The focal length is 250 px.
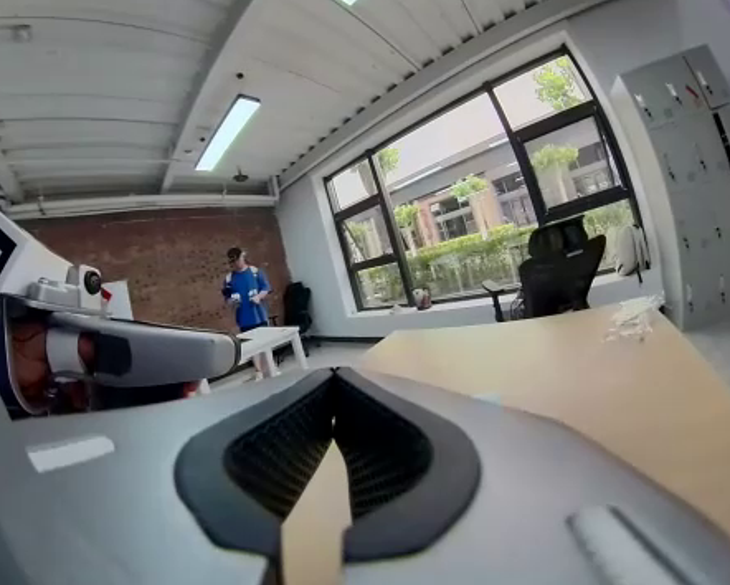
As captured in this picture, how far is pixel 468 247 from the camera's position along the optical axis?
8.957 ft

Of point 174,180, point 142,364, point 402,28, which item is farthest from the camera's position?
point 174,180

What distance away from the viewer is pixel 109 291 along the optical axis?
170.7 centimetres

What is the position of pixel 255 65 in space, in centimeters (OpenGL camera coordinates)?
(-82.8, 172.4, -129.1)

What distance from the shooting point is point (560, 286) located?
43.49 inches

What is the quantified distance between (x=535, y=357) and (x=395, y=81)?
8.955ft

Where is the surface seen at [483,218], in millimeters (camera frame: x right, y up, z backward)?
(1316, 767, -2534)

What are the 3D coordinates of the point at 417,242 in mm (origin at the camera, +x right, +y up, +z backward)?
(660, 619, -3044)

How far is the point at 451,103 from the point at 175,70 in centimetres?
267.5

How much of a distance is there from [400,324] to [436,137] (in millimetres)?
2260

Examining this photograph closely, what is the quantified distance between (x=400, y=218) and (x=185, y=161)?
267.3cm

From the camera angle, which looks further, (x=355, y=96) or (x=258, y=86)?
(x=355, y=96)

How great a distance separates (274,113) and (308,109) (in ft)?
1.175

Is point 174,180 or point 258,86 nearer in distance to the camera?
point 258,86

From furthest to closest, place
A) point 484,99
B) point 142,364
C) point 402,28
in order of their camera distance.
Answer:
point 484,99, point 402,28, point 142,364

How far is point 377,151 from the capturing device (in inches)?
114.30

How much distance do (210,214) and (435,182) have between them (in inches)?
123.68

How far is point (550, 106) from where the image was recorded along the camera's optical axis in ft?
5.509

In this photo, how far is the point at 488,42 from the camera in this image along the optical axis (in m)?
1.426

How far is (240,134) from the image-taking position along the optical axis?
7.044 feet

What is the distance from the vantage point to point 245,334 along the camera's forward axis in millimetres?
1902

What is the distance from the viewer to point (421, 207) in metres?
2.877

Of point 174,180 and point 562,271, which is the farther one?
point 174,180
